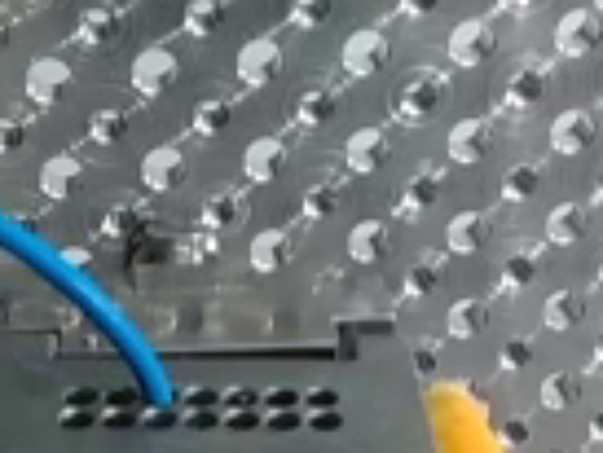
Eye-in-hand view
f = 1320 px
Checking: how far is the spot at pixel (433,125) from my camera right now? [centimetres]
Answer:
26.1
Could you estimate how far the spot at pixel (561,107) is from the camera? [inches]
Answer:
10.3
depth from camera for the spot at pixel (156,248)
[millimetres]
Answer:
262
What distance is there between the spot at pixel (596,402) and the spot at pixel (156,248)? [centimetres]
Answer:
10.3
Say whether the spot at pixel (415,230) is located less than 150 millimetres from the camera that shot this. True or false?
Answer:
false
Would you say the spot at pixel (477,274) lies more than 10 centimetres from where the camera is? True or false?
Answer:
true
